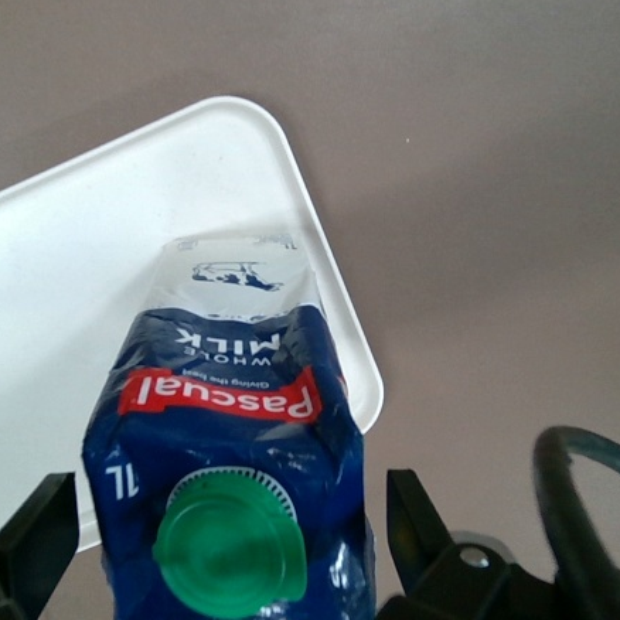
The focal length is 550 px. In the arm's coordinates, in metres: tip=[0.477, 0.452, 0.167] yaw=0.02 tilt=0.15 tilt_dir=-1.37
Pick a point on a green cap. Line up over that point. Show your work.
Green cap: pixel (230, 551)
Where the gripper would land: (232, 481)
Gap right in the image: about 0.001 m
Gap up in the image: about 0.015 m (as if seen from straight overhead; perspective puts the point's pixel below the landing spot)
Image right, in the arm's axes = (cos(yaw), sin(yaw)) = (cos(0.02), sin(0.02)) = (1.000, 0.020)
Image up, in the arm's axes = (-sin(yaw), cos(yaw)) = (-0.020, 1.000)
Move = gap right * image right + gap up * image up = 0.001 * (1.000, 0.020) + 0.015 * (-0.020, 1.000) = (0.001, 0.015) m
Goal = tip + move = (0.477, 0.452) + (0.001, 0.015) = (0.478, 0.467) m
Distance to move = sqrt(0.001^2 + 0.015^2) = 0.015 m
Lined up before moving (within 0.02 m)? 0.015 < 0.02, so yes
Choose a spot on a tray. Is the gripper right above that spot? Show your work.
Tray: pixel (26, 367)
Where the gripper would land: (232, 481)
Gap right in the image: about -0.121 m
Gap up in the image: about -0.025 m (as if seen from straight overhead; perspective puts the point's pixel above the landing spot)
Image right, in the arm's axes = (cos(yaw), sin(yaw)) = (cos(0.02), sin(0.02)) = (1.000, 0.020)
Image up, in the arm's axes = (-sin(yaw), cos(yaw)) = (-0.020, 1.000)
Move = gap right * image right + gap up * image up = -0.121 * (1.000, 0.020) + (-0.025) * (-0.020, 1.000) = (-0.120, -0.027) m
Goal = tip + move = (0.477, 0.452) + (-0.120, -0.027) = (0.357, 0.425) m
Distance to move = sqrt((-0.120)^2 + (-0.027)^2) = 0.123 m
Lined up (within 0.02 m)? 0.123 >= 0.02, so no
